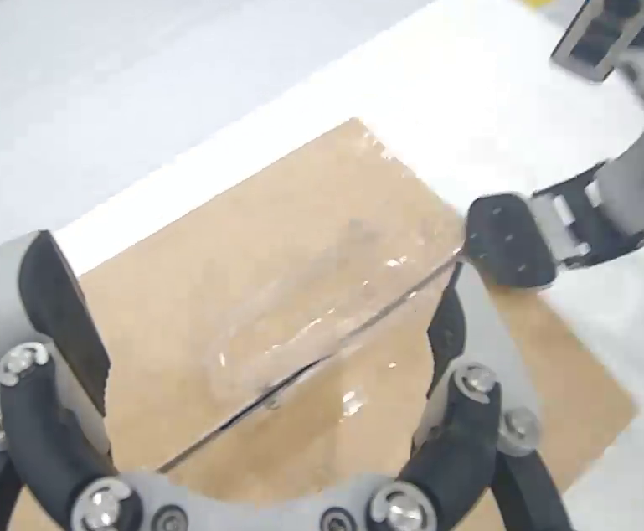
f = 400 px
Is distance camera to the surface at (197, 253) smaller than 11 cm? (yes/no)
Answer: No
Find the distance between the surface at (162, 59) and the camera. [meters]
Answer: 1.327 m
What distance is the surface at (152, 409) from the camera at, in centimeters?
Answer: 20.2 cm
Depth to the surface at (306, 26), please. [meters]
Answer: 1.436 m
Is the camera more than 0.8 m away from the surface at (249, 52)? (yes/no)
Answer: Yes
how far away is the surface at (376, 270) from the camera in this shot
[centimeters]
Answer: 23.7 cm
